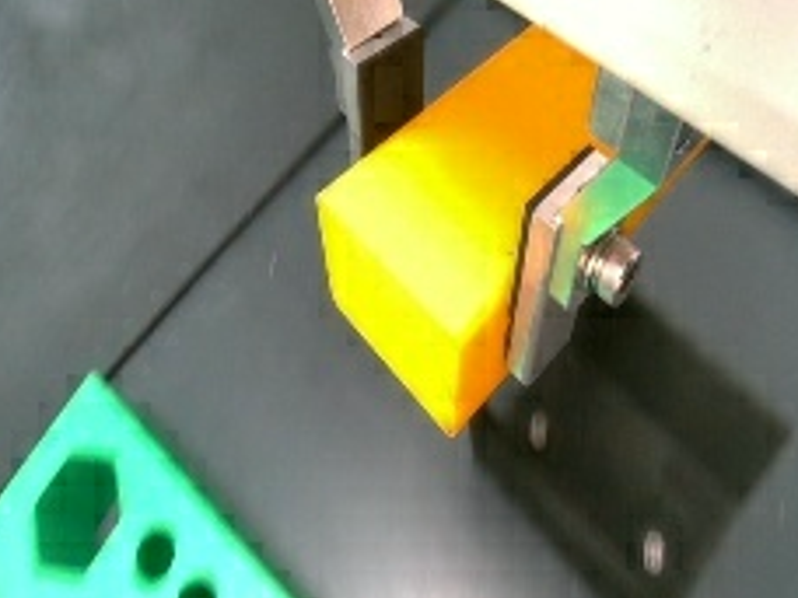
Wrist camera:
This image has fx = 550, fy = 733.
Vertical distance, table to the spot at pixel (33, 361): 3.1 cm.
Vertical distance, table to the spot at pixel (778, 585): 0.0 cm.
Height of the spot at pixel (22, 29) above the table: 11.3 cm.
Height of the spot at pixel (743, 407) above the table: 3.4 cm.
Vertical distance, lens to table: 30.8 cm.
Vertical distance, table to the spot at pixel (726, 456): 1.7 cm.
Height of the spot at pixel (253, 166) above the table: 2.1 cm.
